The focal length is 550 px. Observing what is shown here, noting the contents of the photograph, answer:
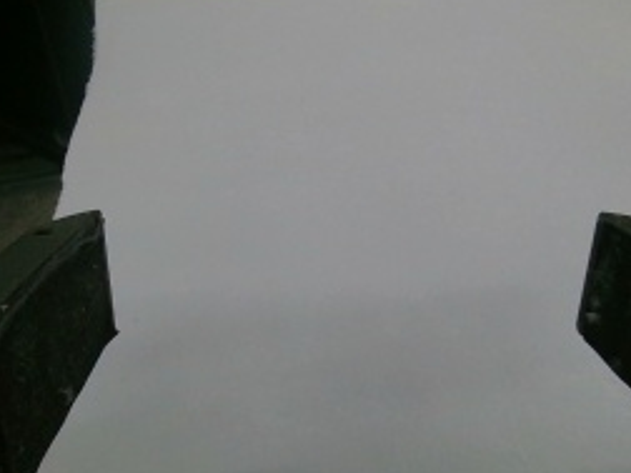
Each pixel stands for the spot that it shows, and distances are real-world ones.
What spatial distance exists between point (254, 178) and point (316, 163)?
27 mm

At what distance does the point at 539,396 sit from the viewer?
151 mm

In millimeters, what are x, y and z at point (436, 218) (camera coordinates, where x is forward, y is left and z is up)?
(203, -44, 7)

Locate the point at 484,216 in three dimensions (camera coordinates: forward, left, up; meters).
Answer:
(0.203, -0.062, 0.007)

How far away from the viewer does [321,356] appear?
16.4 cm

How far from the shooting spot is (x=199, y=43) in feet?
1.067

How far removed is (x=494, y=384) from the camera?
0.507 feet

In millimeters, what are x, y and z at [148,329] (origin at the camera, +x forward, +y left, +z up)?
(175, 54, -30)

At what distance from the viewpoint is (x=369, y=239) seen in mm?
198

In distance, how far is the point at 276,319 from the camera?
17.5 cm

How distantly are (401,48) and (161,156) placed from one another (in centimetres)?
14.7

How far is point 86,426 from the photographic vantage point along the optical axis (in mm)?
152

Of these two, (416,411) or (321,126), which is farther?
(321,126)

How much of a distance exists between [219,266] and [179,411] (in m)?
0.055

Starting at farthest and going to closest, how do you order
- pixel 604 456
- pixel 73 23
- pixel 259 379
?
pixel 73 23 → pixel 259 379 → pixel 604 456

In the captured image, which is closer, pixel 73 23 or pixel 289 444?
pixel 289 444

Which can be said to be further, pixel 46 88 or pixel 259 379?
pixel 46 88

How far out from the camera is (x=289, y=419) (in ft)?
0.494

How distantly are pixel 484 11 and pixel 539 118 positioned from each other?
11.7 centimetres

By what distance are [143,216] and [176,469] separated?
10.6 centimetres

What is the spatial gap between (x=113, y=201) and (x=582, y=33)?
0.258 meters

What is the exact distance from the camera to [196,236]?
20.4 cm

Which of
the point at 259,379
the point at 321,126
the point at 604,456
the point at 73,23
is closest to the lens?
the point at 604,456
